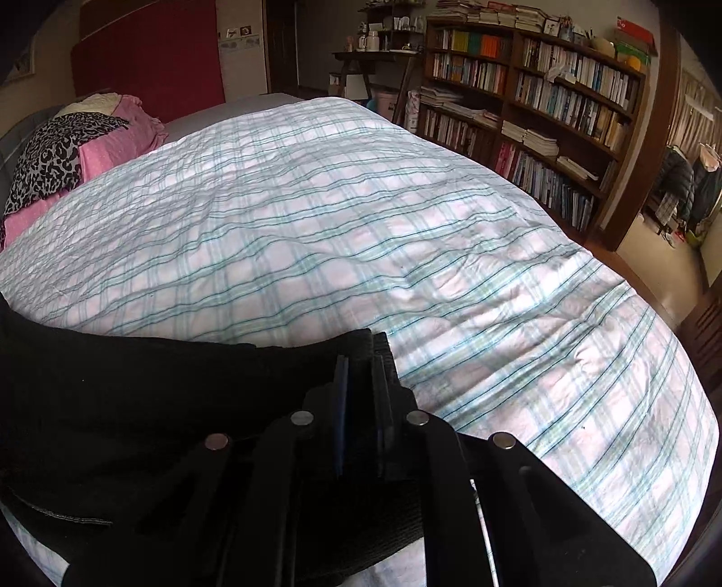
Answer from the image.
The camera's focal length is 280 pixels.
**Question:** Is distance camera to the point at x=144, y=209 smaller than 6 inches?
**Answer:** nope

**Question:** Find the distance between the pants seen at x=136, y=398 and the camera. Round it. Spell it out.
**Answer:** four inches

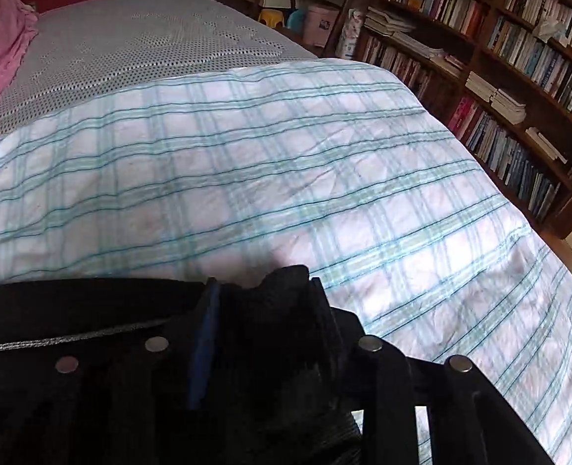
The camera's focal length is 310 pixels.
**Question:** Is distance camera to the point at x=215, y=41 smaller than 20 inches?
**Answer:** nope

**Question:** Find the distance between the point at x=252, y=48 and the camera. Round it. Spell it out.
**Answer:** thirty-one inches

